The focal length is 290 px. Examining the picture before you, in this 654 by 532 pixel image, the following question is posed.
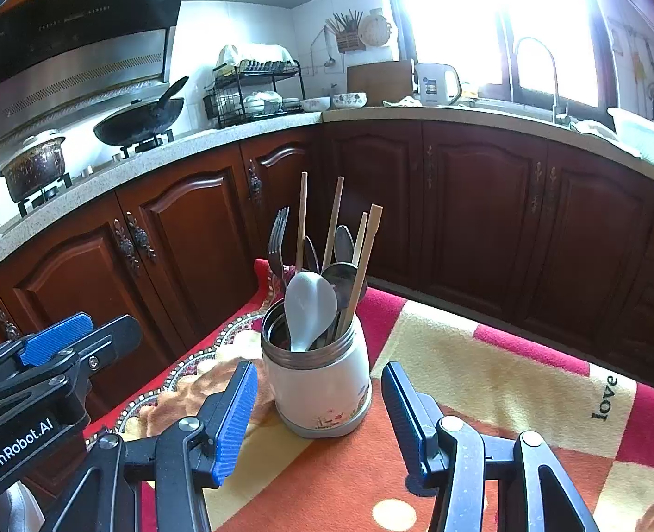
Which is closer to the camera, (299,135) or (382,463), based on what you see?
(382,463)

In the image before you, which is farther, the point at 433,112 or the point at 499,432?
the point at 433,112

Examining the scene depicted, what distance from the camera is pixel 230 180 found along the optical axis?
0.813 metres

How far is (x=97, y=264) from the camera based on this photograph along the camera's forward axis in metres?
0.542

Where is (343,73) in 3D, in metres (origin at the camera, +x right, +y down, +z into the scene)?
(0.107, -1.122, 1.391)

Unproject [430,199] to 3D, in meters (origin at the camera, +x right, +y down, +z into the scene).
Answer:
(0.357, -0.238, 0.933)

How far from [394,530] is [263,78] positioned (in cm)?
167.8

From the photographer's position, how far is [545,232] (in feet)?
2.297

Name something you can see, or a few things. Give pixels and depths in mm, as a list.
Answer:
- white ladle-like spoon (308,306): 243 mm
- colourful blanket (475,384): 267 mm
- countertop (220,139): 722 mm
- fork (278,245): 255 mm
- white utensil holder (320,389): 221 mm

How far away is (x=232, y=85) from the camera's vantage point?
1.138m

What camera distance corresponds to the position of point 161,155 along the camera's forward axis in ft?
1.966

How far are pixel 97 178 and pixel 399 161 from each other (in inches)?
35.72

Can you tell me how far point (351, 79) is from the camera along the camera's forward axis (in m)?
1.373

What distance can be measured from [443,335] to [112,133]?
101.0 centimetres

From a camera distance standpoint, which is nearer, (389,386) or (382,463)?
(389,386)

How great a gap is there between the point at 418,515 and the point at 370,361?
0.192m

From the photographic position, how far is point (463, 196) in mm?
849

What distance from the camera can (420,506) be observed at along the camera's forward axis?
0.181 meters
